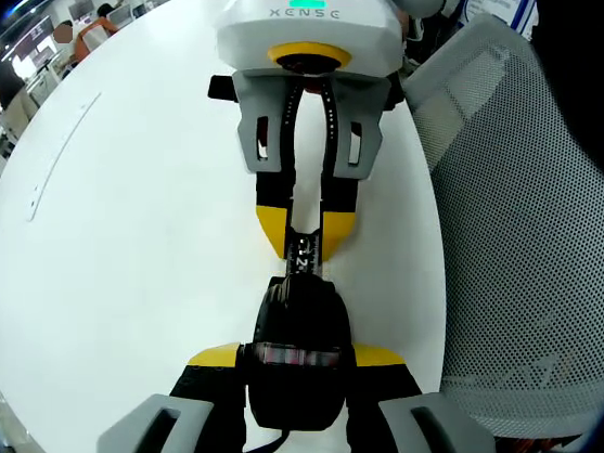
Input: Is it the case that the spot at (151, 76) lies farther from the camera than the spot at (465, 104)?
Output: yes
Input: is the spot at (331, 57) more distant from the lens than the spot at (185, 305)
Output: no
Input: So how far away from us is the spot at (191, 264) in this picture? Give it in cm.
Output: 18.1 centimetres
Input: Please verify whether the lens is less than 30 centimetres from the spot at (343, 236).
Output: yes
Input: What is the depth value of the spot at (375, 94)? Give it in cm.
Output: 10.3 centimetres
